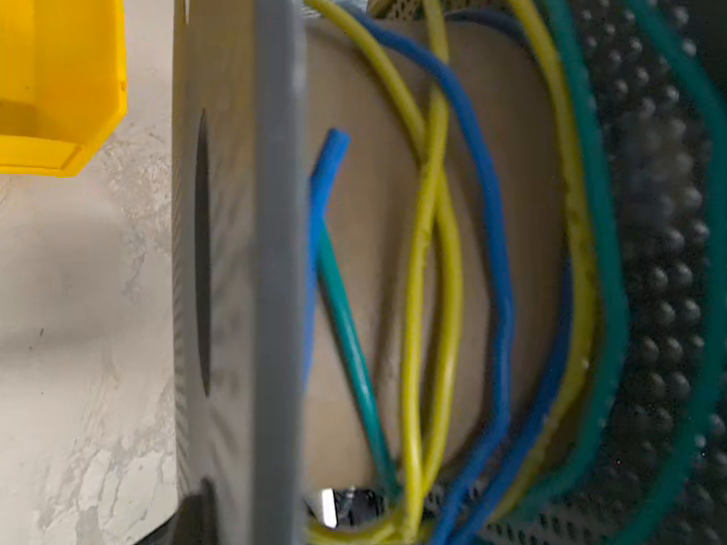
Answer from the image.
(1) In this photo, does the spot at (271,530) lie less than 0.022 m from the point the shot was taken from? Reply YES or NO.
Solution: NO
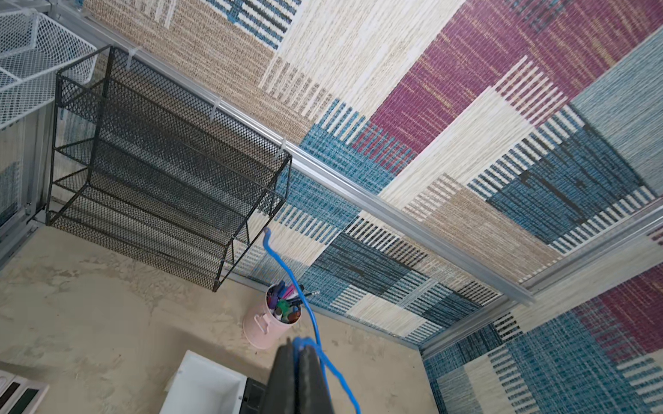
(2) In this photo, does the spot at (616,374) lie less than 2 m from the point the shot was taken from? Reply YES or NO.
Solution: YES
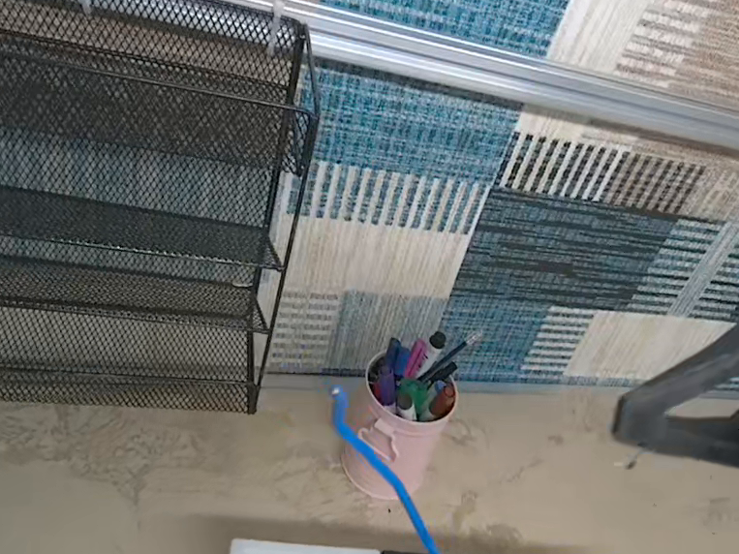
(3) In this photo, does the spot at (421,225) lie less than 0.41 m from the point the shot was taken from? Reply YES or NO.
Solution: NO
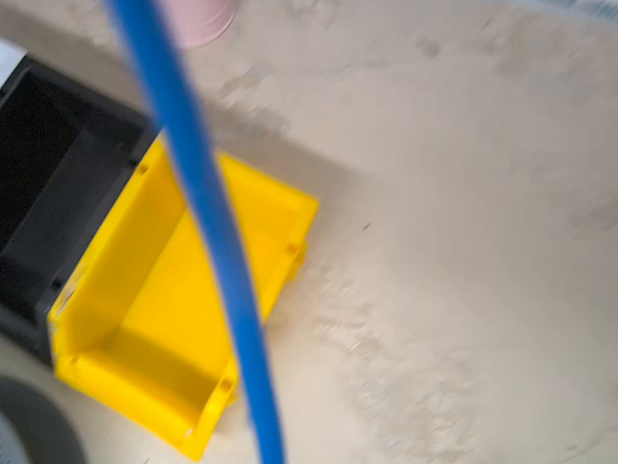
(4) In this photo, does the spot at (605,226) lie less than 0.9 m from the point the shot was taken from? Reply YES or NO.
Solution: YES
